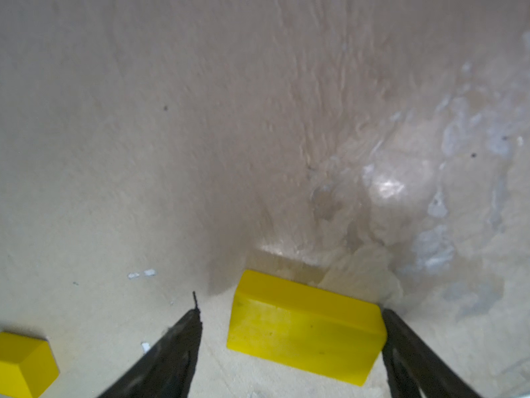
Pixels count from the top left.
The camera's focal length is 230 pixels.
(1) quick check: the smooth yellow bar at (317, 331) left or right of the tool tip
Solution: right
